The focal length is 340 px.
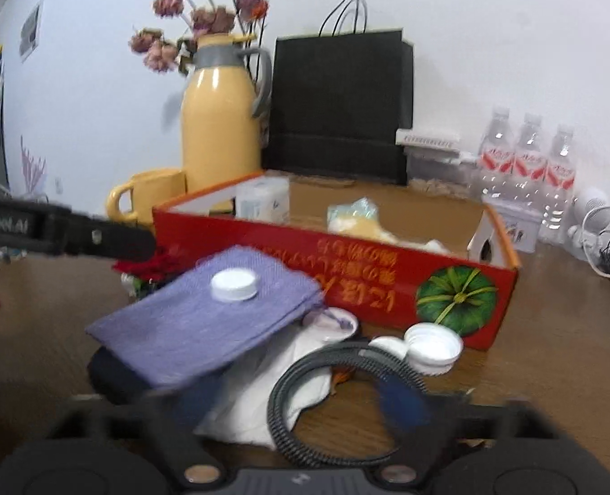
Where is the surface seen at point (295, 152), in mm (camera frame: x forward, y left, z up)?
(616, 17, 181)

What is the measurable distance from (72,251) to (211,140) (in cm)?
43.2

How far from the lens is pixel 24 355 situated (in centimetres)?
19.7

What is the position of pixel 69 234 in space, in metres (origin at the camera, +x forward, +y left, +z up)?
(0.118, 0.101, 0.009)

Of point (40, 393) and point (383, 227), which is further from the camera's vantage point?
point (383, 227)

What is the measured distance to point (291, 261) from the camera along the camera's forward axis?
0.266 meters

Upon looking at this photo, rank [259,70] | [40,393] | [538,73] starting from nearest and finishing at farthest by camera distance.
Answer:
[40,393], [538,73], [259,70]

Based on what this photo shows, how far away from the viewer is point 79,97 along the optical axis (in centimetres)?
107.1

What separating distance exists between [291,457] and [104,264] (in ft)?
1.130

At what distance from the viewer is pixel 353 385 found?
195mm

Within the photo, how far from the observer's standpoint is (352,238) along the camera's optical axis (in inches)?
9.32

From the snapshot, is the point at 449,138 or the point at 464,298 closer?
the point at 464,298

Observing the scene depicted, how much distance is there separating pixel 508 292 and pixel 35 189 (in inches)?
87.43

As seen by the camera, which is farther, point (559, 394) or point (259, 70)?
point (259, 70)

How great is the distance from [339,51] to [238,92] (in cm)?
19.1

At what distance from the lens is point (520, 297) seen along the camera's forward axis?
1.012 feet

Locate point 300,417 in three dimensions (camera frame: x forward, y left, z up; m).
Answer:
(0.171, 0.002, -0.095)

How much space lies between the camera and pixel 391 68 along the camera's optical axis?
1.572 ft

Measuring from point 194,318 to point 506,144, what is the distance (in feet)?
1.900

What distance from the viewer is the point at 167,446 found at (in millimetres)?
59

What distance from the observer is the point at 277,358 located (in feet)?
0.651

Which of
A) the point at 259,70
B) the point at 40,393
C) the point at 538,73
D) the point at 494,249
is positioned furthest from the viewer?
the point at 259,70

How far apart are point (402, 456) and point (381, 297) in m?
0.190
